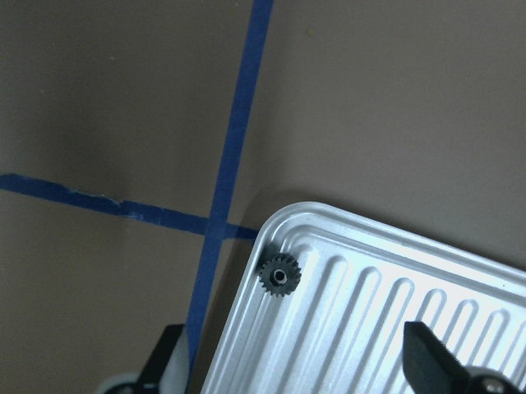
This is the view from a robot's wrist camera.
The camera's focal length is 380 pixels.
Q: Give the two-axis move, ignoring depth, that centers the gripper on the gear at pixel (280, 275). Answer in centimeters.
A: Move 0.3 centimetres left and 1.0 centimetres up.
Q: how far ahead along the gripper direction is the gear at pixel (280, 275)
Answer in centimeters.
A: Looks like 4.8 centimetres.
